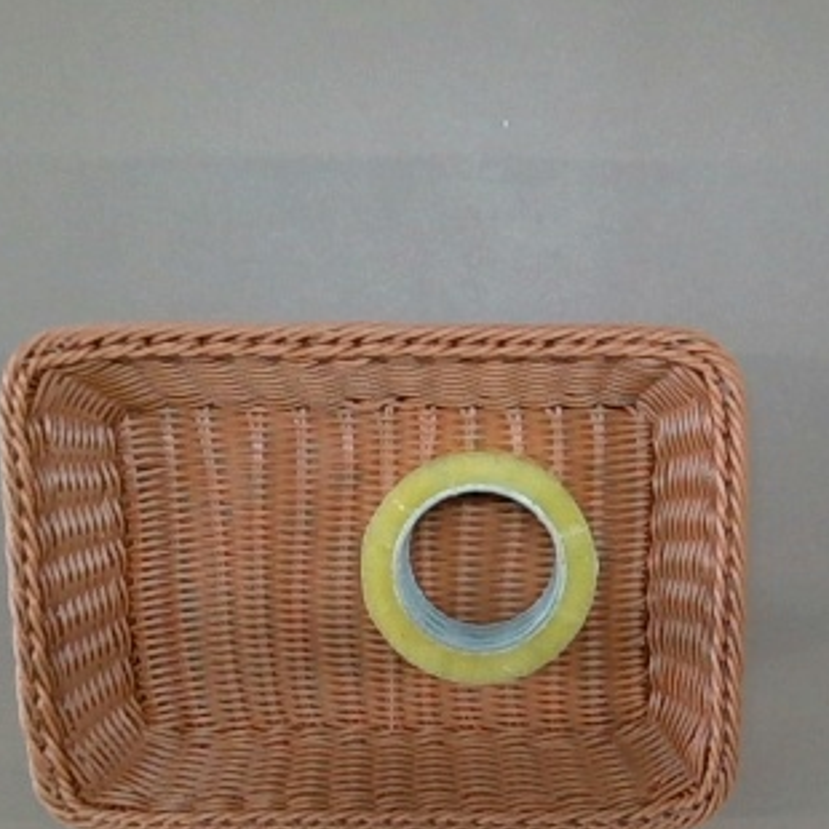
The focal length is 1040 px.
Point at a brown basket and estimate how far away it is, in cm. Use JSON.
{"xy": [196, 474], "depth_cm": 53.4}
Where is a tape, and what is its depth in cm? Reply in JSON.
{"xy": [450, 648], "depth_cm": 49.8}
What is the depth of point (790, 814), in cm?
56.6
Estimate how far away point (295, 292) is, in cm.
52.6
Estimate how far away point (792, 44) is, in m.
0.512
